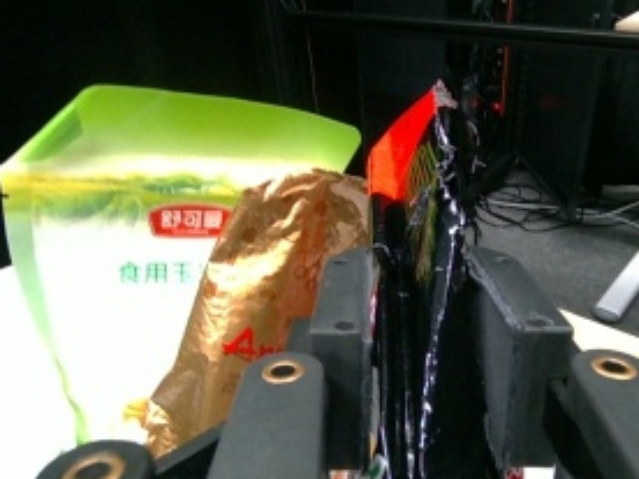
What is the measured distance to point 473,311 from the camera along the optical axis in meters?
0.089

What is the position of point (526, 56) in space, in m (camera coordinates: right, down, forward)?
(0.732, -0.646, 1.719)

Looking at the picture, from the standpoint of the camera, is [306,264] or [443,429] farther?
[306,264]

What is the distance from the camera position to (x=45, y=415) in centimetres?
34.6

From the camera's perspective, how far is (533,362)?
72mm

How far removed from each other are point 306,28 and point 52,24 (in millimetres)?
574

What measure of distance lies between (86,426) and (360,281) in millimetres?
225

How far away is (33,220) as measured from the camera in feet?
0.774

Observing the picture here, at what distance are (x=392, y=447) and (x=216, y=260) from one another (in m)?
0.125

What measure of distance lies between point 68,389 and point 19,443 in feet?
0.358

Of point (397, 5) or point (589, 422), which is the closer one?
point (589, 422)

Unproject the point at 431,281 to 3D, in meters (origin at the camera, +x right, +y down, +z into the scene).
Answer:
(0.021, 0.008, 0.093)

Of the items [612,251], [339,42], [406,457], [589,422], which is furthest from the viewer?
[612,251]

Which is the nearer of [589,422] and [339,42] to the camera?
[589,422]

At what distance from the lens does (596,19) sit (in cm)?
128.9

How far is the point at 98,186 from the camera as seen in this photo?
0.779ft

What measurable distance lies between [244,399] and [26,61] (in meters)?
1.239

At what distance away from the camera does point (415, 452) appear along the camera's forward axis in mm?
84

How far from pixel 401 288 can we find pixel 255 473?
5.5cm

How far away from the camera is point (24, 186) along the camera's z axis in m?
0.226

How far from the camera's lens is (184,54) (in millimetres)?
1320

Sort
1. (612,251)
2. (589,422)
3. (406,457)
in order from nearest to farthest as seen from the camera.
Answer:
(589,422) → (406,457) → (612,251)

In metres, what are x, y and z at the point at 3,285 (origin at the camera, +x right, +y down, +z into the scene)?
(-0.284, 0.043, 0.484)
